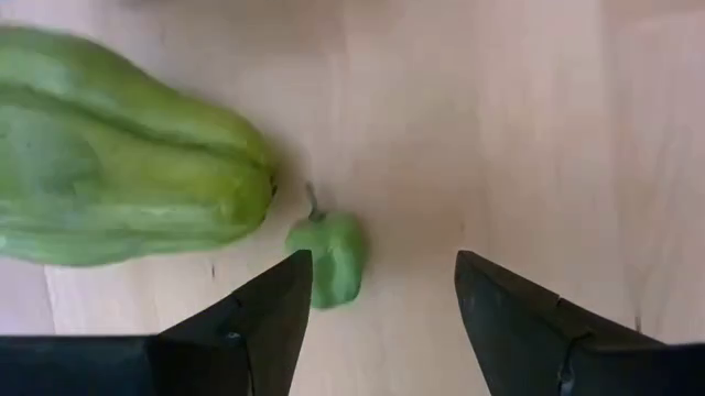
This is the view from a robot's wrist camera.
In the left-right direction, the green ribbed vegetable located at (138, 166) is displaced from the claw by 7 centimetres to the left.
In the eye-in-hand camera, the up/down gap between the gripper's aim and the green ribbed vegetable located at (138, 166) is 3 centimetres up.
